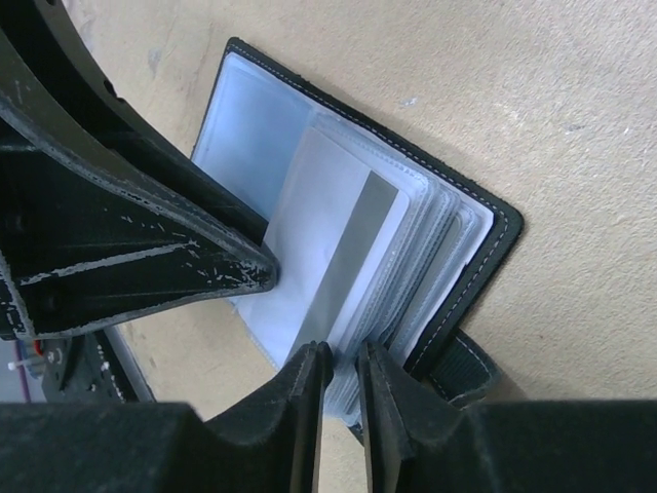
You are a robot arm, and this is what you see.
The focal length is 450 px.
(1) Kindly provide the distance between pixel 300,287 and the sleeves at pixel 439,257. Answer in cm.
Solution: My estimate is 5.3 centimetres.
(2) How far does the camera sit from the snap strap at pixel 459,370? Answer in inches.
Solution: The camera is 5.4 inches from the snap strap at pixel 459,370.
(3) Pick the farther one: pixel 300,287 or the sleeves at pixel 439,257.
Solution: My answer is pixel 300,287.
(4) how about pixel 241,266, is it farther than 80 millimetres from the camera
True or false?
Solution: true
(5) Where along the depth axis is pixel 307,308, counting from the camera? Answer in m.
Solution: I'd estimate 0.160 metres.
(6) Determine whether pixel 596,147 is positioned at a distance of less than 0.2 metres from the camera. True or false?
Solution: true
